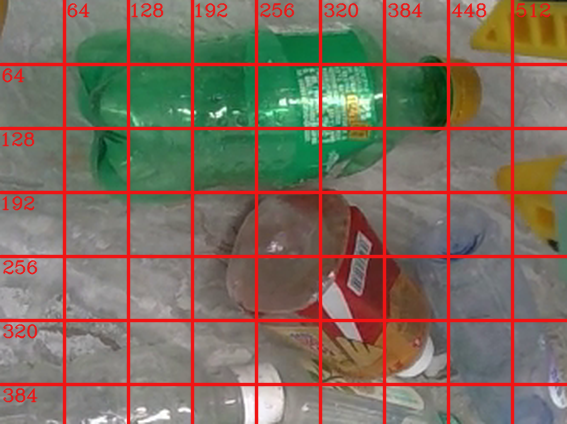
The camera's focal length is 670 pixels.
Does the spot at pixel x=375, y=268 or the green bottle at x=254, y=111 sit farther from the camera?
The spot at pixel x=375, y=268 lies farther out.
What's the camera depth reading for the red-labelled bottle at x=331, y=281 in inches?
Depth: 10.1in.
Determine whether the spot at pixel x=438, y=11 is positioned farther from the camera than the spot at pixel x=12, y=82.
Yep
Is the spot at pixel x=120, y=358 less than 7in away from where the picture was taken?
Nope
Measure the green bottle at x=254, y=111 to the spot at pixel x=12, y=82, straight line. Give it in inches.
approx 3.7in
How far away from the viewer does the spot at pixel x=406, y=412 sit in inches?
13.1in.
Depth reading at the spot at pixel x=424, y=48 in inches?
The spot at pixel x=424, y=48 sits about 12.4in away.
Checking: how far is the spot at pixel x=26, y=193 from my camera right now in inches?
10.8in, roughly.
